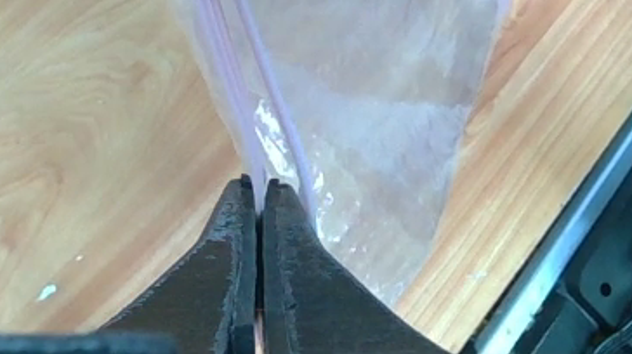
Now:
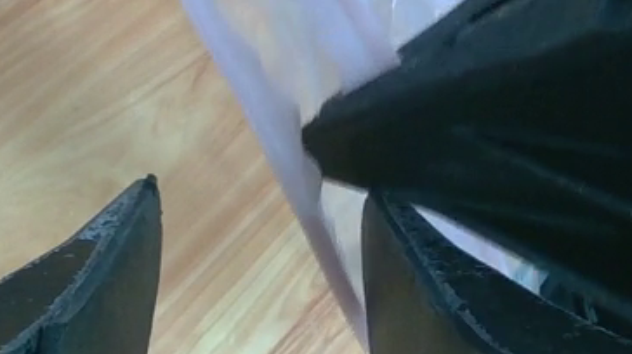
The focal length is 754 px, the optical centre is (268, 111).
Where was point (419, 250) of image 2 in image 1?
on the gripper
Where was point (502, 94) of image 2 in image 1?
moved
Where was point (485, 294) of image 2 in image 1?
on the gripper
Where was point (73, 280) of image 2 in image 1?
on the gripper
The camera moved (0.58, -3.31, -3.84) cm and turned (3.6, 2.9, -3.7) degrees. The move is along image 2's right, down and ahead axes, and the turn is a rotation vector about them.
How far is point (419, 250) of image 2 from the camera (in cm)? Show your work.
Same point in image 1: it moves with the camera, so can't triangulate
Depth ≈ 10.7 cm
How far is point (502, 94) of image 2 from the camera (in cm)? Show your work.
Same point in image 1: it moved, so can't triangulate
Depth ≈ 11.4 cm
